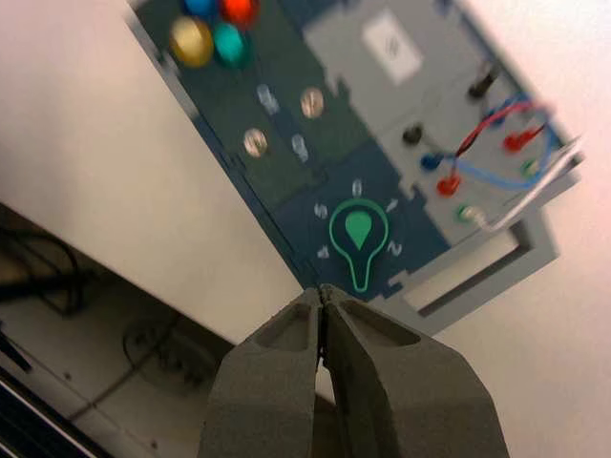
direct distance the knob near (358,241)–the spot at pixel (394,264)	0.037 meters
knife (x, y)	can't see any knife
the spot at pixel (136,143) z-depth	0.418 meters
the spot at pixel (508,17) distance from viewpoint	0.375 meters
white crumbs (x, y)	no white crumbs visible
